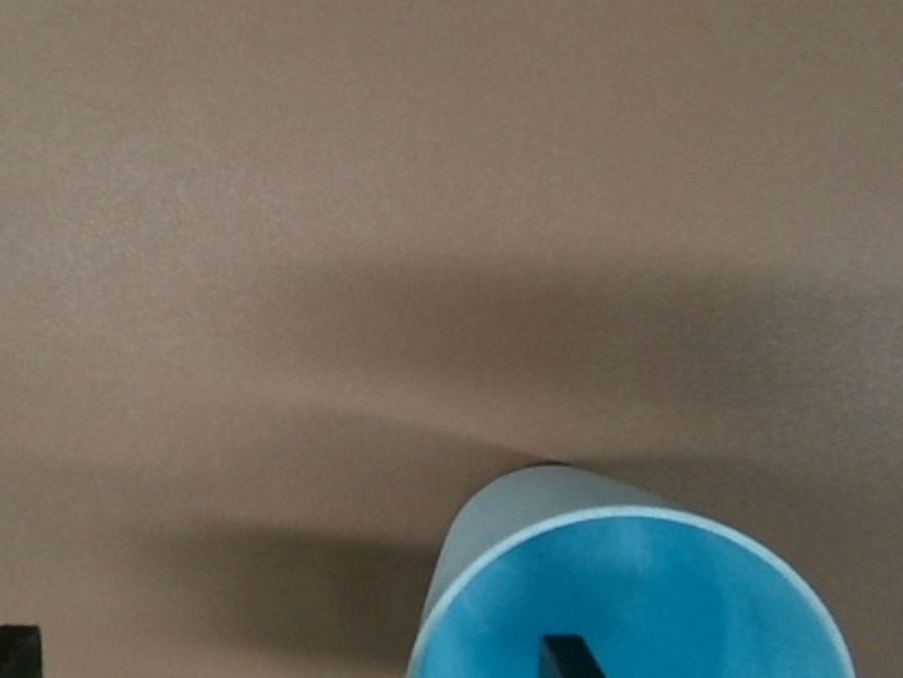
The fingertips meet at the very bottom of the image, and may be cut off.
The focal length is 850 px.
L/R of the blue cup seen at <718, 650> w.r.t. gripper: right
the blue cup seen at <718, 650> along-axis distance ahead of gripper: 2.7 cm
